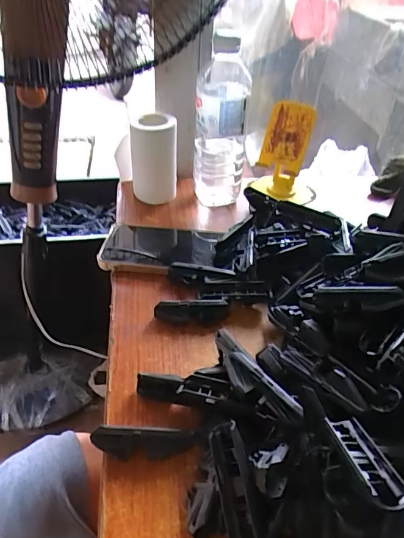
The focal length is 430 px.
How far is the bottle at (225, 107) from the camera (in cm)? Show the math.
Edge pixels: (227, 29), (217, 207)
True size ≈ 23.6 cm
Size in pixels = sqrt((227 - 217)^2 + (207 - 29)^2) = 178 px
Distance = focal length * true size / size in pixels = 430 * 23.6 / 178 = 57.0 cm
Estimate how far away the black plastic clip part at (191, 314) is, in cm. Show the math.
Edge pixels: (153, 312), (229, 312)
True size ≈ 7.5 cm
Size in pixels = 229 - 153 = 76 px
Distance = focal length * true size / size in pixels = 430 * 7.5 / 76 = 42.4 cm
